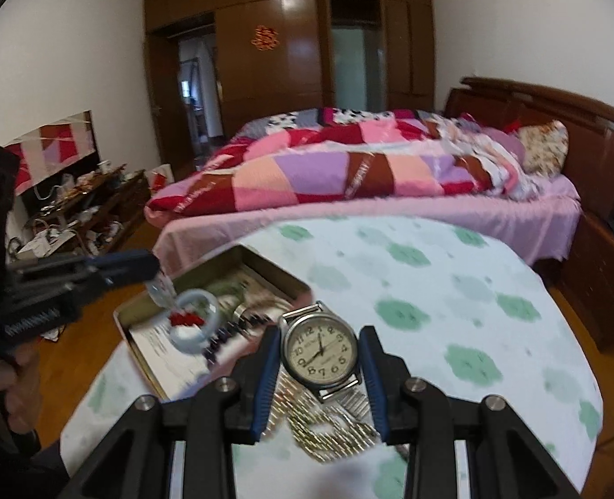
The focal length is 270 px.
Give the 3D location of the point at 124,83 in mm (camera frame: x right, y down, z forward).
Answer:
(-1940, -1777, 1993)

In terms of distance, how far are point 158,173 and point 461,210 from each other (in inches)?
116.13

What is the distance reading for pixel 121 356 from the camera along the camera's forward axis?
0.867ft

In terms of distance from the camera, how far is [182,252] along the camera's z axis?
35.56 inches

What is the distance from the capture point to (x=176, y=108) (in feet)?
10.405

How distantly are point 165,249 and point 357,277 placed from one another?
0.783 meters

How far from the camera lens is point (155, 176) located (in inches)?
101.10

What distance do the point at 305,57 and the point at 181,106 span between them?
6.413 feet

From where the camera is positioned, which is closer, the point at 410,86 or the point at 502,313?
the point at 502,313

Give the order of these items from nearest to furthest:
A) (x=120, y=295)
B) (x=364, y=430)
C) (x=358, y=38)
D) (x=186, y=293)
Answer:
(x=364, y=430), (x=186, y=293), (x=120, y=295), (x=358, y=38)

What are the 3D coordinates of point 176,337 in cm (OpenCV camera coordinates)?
(-14.8, 9.8, 27.3)

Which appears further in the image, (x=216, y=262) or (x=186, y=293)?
(x=216, y=262)

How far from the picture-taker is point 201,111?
12.864 feet

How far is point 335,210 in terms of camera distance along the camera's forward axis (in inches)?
34.89

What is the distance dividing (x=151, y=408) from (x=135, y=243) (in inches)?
82.32

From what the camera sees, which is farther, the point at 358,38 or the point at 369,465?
the point at 358,38

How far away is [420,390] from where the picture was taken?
68mm

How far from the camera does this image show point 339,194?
2.979ft

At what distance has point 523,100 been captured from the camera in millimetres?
1242

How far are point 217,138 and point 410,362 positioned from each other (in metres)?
4.946

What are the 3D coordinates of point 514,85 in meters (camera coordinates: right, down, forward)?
(1.505, -1.253, 1.299)

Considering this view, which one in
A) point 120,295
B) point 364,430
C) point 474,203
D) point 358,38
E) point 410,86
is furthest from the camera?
point 358,38

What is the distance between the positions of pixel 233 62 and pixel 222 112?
647 mm
